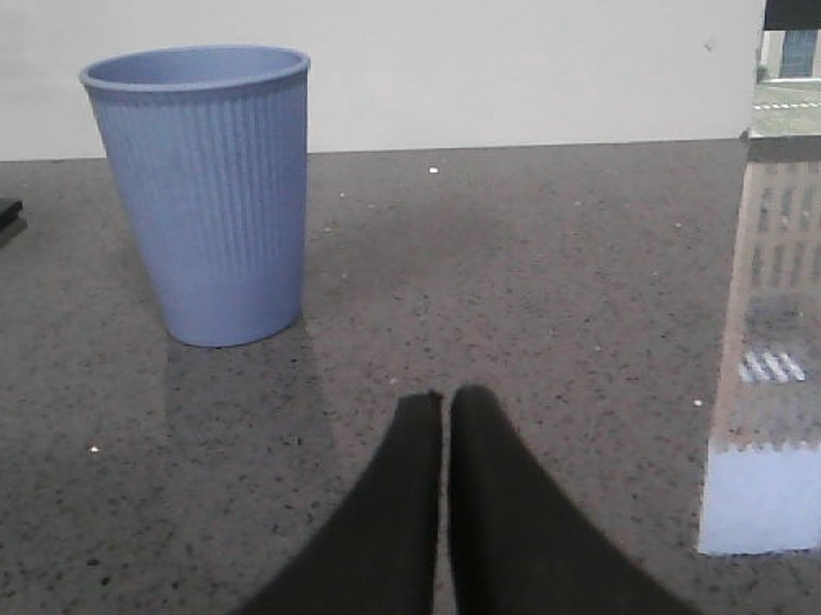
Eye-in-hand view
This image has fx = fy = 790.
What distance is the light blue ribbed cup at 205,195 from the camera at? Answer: 28.2 centimeters
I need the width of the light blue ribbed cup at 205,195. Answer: 6.8 centimeters
